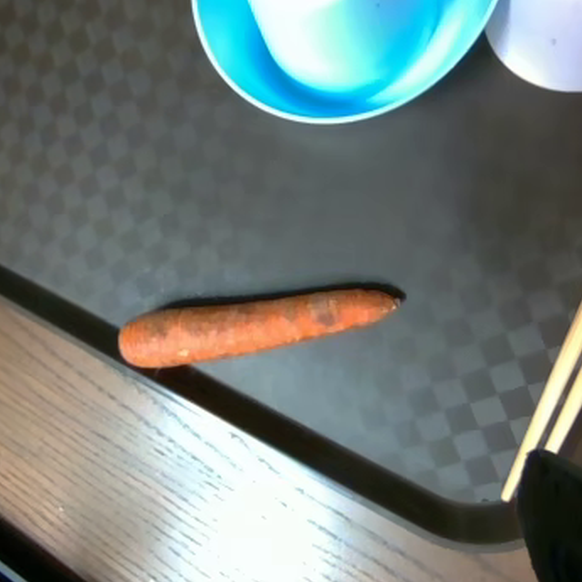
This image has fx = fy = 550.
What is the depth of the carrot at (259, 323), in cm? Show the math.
Actual size ≈ 13.4 cm
Endpoints: (119, 345), (397, 303)
Apparent size = √((397 - 119)² + (345 - 303)²) = 281 px
Depth = focal length · actual size / apparent size = 550 · 13.4 / 281 = 26.2 cm
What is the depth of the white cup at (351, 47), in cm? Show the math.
Actual size ≈ 6.1 cm
Endpoints: (267, 47), (422, 47)
Apparent size = 422 - 267 = 155 px
Depth = focal length · actual size / apparent size = 550 · 6.1 / 155 = 21.6 cm
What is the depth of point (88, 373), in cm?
31.2
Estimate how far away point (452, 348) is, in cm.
24.5
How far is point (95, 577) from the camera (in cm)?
32.3
